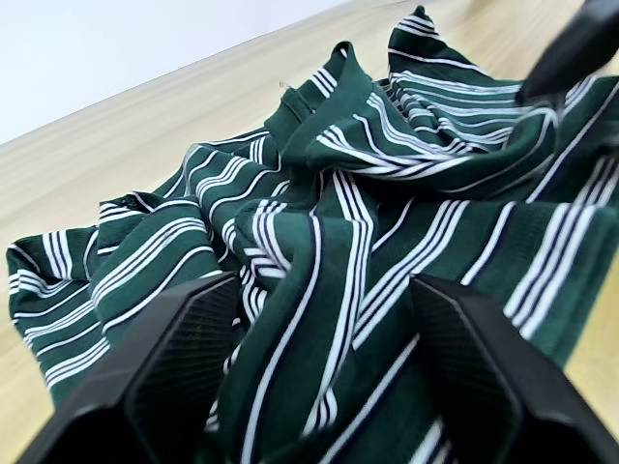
Query: Please tell me the depth of the point at x=449, y=93 as seen from the camera. I need it in centimetres. Format: JSON
Result: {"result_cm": 21.7}
Query: Please tell me the depth of the point at x=175, y=217 as seen from the camera. I need it in centimetres. Format: JSON
Result: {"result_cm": 14.5}
Query: Please tell me the depth of the point at x=149, y=201 as seen from the camera. I need it in centimetres. Format: JSON
Result: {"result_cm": 16.5}
Query: Please tell me the depth of the point at x=570, y=55 as seen from the camera. I need it in centimetres. Format: JSON
Result: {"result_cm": 10.9}
Query: Please tell me the depth of the point at x=253, y=183 as seen from the camera. I need it in centimetres. Format: JSON
Result: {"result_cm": 17.9}
Query: Please tell me the depth of the point at x=360, y=300 as seen from the camera. I need it in centimetres. Format: JSON
Result: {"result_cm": 9.7}
Query: The point at x=300, y=222 is how far from the camera (centimetres)? Format: JSON
Result: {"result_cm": 9.7}
